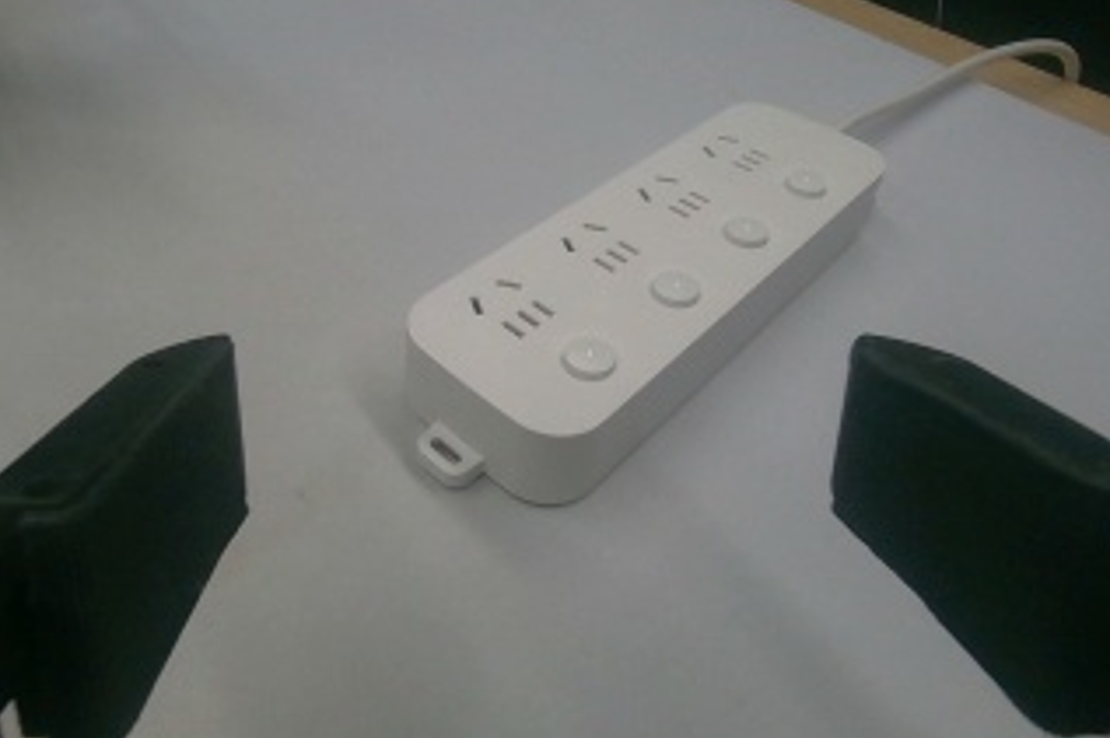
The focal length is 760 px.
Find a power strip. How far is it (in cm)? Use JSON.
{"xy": [576, 334], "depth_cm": 21.5}
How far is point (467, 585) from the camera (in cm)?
19.2
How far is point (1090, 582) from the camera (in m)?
0.07
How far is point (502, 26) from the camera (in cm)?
43.7
